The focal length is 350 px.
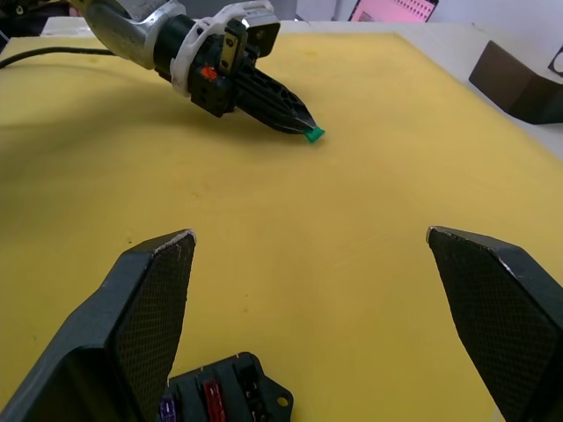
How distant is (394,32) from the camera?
61.9 centimetres

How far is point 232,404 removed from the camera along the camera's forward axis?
15.1 centimetres

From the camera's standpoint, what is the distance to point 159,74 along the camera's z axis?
31.3 cm

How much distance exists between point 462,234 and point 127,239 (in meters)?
0.204

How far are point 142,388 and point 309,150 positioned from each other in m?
0.279

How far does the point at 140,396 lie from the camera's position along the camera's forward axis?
2.51 inches

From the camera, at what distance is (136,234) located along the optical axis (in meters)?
0.231

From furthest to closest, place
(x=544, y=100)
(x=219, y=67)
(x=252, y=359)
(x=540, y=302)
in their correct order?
(x=544, y=100), (x=219, y=67), (x=252, y=359), (x=540, y=302)

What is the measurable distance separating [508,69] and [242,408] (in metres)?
0.547

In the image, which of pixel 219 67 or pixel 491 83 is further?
pixel 491 83

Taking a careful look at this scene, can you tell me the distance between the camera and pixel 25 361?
6.81 inches

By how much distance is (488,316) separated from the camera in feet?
0.245

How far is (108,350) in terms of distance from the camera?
0.182 feet

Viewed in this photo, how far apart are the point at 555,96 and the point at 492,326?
21.27 inches

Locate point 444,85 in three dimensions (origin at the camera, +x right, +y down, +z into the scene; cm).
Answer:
(23.4, -17.8, 48.8)

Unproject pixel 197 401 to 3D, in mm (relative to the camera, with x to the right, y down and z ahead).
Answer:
(-37, 84, 150)

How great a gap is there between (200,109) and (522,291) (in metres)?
0.332

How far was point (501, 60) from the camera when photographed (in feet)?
1.580

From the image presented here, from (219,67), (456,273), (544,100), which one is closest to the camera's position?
(456,273)

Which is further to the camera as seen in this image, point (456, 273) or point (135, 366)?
point (456, 273)

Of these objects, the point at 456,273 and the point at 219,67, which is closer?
the point at 456,273

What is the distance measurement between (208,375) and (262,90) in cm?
23.2

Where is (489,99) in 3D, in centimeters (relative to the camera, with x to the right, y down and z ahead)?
(30.8, -16.3, 50.4)
